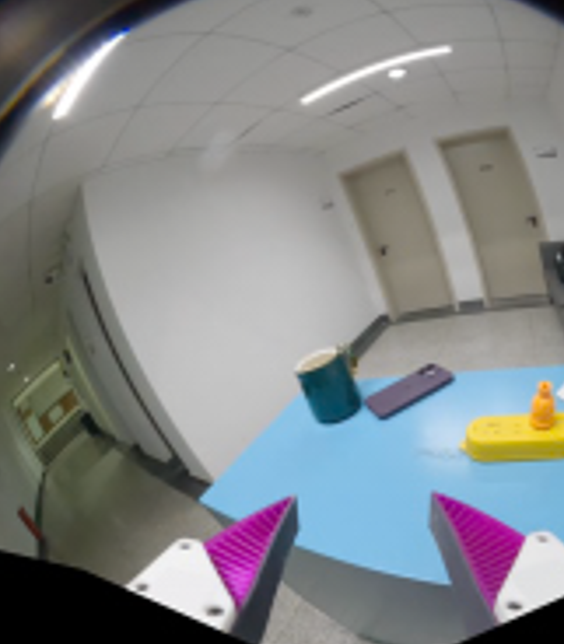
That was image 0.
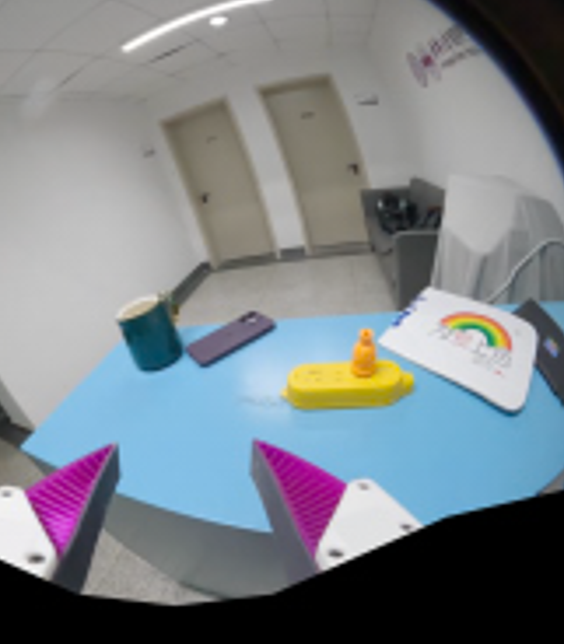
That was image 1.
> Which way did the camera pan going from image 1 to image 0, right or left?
Left.
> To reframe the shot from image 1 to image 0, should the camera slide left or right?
Left.
